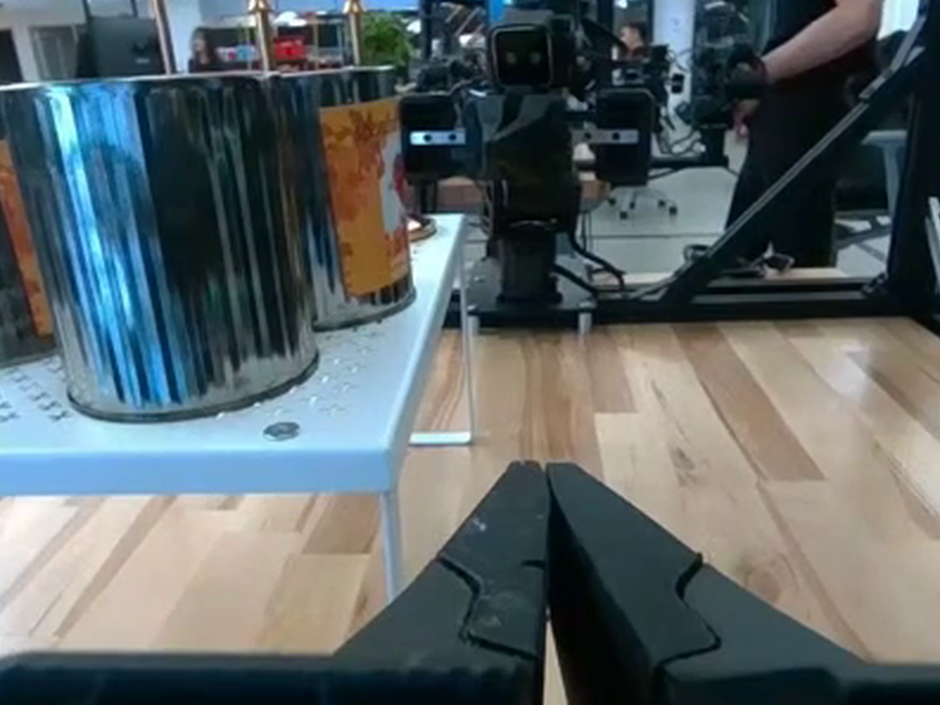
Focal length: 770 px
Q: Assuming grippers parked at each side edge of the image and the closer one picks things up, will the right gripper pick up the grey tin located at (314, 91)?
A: no
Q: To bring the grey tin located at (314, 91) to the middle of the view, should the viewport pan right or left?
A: left
